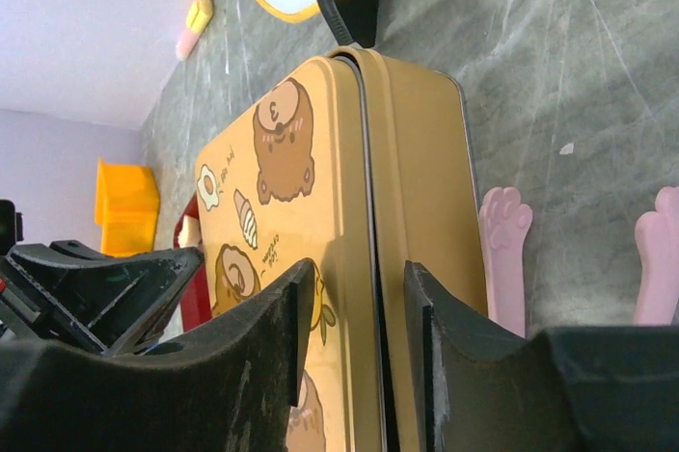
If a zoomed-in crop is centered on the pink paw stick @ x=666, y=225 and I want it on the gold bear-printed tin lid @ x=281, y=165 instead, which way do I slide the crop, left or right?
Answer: Left
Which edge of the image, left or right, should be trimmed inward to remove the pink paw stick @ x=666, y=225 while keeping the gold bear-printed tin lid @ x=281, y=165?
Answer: Right
